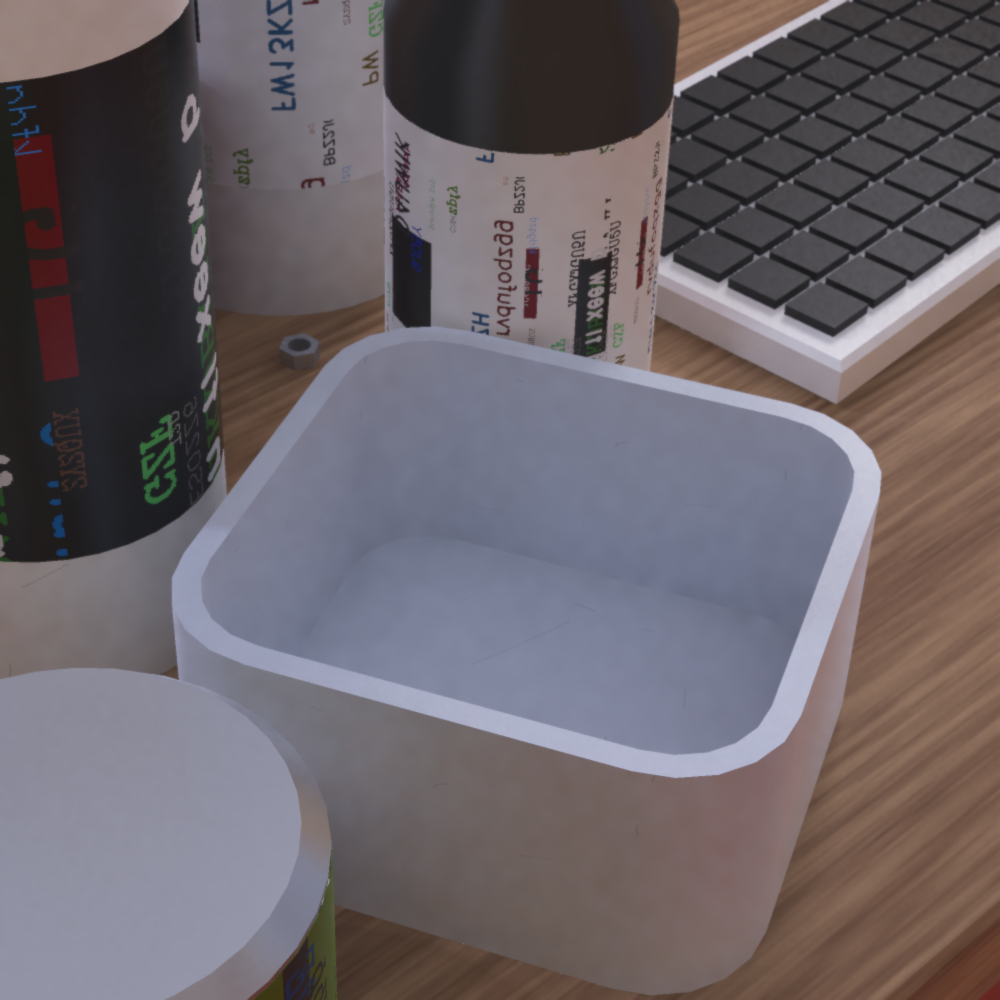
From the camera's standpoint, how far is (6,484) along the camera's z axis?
42.7cm

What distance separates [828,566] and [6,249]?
0.169m

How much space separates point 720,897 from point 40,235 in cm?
17.6

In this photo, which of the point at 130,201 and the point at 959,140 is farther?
the point at 959,140

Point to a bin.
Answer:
(555, 612)

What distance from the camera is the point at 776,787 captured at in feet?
1.260

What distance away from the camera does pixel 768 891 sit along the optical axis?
1.339 feet

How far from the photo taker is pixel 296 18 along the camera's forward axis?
0.531 meters

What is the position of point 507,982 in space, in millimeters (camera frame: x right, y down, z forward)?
(1, 93, 408)

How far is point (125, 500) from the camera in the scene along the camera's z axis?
1.437 feet

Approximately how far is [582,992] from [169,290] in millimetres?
159

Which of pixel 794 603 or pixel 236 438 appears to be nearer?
pixel 794 603

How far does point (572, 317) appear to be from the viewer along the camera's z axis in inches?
18.67

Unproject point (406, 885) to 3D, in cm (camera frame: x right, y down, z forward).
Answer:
(-1.8, 7.5, 41.0)

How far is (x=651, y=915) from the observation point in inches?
15.45

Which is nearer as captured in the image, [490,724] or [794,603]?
[490,724]

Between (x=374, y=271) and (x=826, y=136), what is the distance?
0.151m

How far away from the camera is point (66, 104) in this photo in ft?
1.245
